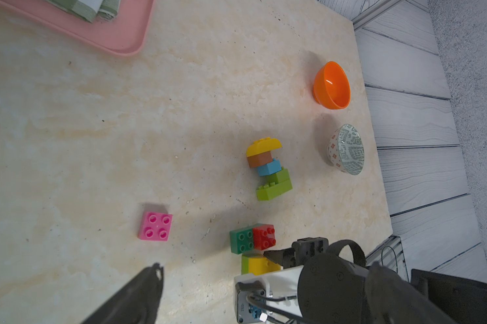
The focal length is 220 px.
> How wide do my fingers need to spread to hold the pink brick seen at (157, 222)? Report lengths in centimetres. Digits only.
3.4
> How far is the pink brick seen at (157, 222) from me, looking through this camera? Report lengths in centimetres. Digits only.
27.5
